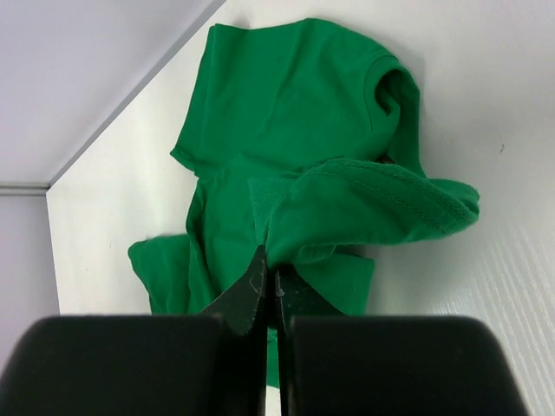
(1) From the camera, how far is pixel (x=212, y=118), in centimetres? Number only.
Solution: 39.8
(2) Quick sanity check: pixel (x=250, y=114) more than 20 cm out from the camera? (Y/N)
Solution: Y
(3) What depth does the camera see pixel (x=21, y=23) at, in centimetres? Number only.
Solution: 39.3
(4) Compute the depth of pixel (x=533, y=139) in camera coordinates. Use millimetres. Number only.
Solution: 207
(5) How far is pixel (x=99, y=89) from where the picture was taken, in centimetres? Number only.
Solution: 53.5
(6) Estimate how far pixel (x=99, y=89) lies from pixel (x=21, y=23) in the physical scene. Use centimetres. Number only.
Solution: 14.6
